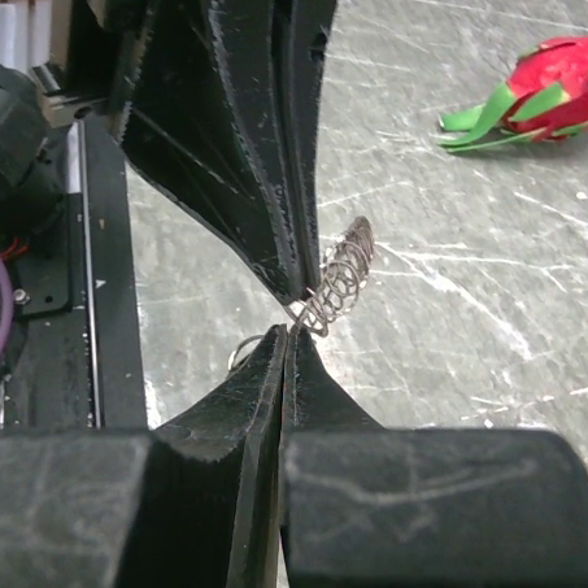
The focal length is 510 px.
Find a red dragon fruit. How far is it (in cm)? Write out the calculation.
Location: (562, 87)
Opposite edges: (515, 68), (559, 139)
Apparent span = sqrt((559 - 515)^2 + (139 - 68)^2) = 84 px
Real span ≈ 8.1 cm
Distance = focal length * real span / apparent span = 510 * 8.1 / 84 = 49.2 cm
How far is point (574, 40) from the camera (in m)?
0.474
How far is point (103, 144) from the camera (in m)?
0.495
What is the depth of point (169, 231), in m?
0.455
